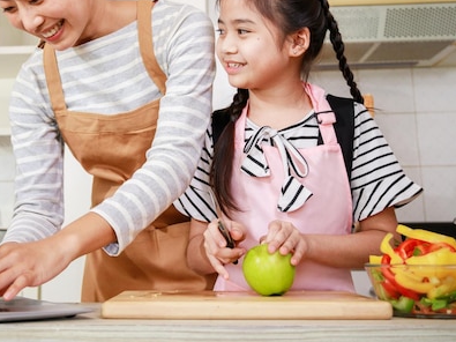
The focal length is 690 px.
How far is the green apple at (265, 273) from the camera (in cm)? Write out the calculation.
Opposite edges: (242, 269), (295, 269)
Physical size ≈ 6.4 cm
Apparent size = 295 - 242 = 53 px
Distance from the camera = focal length × physical size / apparent size = 690 × 6.4 / 53 = 83.3 cm
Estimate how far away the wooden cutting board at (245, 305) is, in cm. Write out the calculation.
Opposite edges: (101, 305), (392, 306)
Physical size ≈ 26.2 cm
Apparent size = √((392 - 101)² + (306 - 305)²) = 291 px
Distance from the camera = focal length × physical size / apparent size = 690 × 26.2 / 291 = 62.1 cm
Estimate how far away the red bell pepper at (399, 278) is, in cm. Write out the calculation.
Opposite edges: (382, 283), (420, 283)
Physical size ≈ 3.5 cm
Apparent size = 420 - 382 = 38 px
Distance from the camera = focal length × physical size / apparent size = 690 × 3.5 / 38 = 63.6 cm
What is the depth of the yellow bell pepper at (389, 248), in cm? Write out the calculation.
Opposite edges: (390, 233), (390, 264)
Physical size ≈ 3.2 cm
Apparent size = 264 - 233 = 31 px
Distance from the camera = focal length × physical size / apparent size = 690 × 3.2 / 31 = 71.2 cm
